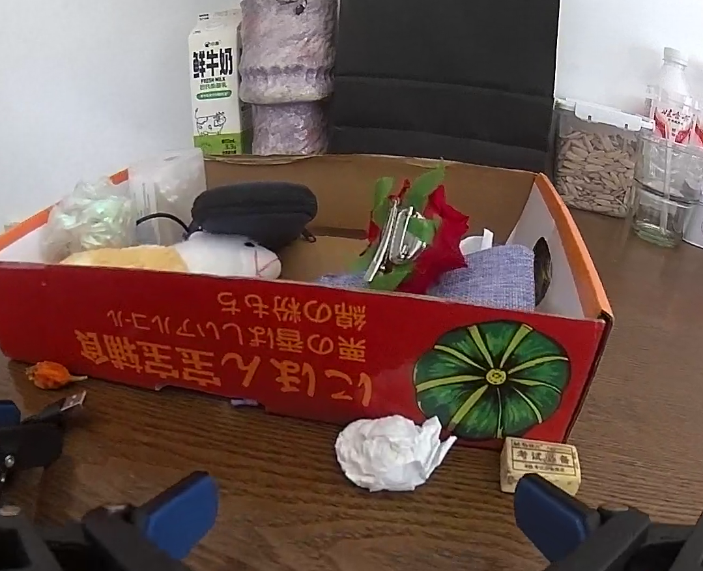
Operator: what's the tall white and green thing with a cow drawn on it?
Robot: it's a carton of fresh milk.
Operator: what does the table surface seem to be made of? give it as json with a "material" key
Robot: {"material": "wood"}
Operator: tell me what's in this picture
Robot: a red open box holding assorted items sits on a brown table, with a few small things in front of it and a milk carton and some containers behind.
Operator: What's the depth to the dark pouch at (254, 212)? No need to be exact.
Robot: About 11in
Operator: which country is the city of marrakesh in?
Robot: morocco
